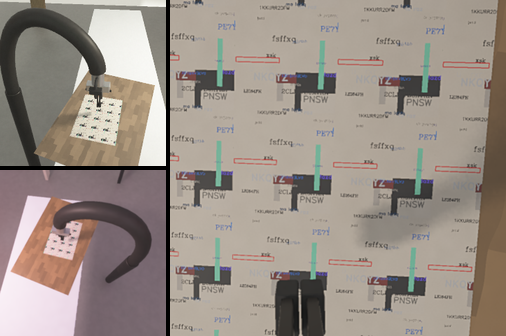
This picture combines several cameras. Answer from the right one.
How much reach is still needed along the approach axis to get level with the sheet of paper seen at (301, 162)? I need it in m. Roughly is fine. 0.04 meters.
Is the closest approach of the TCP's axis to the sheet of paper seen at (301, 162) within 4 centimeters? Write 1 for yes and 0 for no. 0
